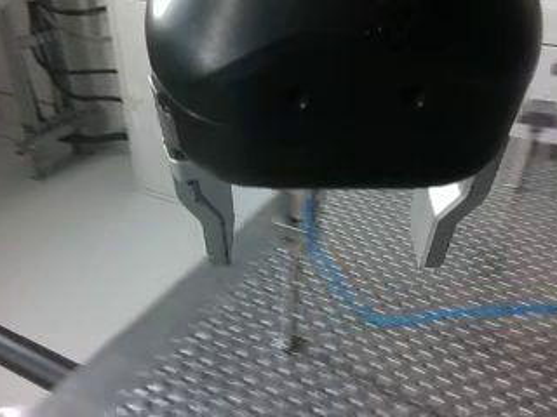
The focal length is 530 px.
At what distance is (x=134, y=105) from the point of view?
1793mm

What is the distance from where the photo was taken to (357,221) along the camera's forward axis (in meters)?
0.586

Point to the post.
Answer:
[296, 296]

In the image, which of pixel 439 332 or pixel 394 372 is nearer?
pixel 394 372

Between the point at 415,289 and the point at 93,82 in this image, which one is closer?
the point at 415,289

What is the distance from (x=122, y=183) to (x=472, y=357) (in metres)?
1.823

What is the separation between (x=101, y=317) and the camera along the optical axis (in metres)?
1.446

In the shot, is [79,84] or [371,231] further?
[79,84]

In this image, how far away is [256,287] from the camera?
1.610 feet

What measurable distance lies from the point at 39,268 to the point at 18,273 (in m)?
0.059

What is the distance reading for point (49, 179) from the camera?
209.1 cm

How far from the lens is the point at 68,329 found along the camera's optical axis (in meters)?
1.408

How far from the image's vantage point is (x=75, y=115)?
84.42 inches

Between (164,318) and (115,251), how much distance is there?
1308 millimetres

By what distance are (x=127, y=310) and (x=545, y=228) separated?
1.173m

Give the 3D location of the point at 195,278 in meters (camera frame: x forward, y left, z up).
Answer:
(0.502, 0.079, -0.067)

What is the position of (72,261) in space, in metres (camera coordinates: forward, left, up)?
(1.649, 0.640, -0.165)

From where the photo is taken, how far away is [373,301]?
47.6 cm
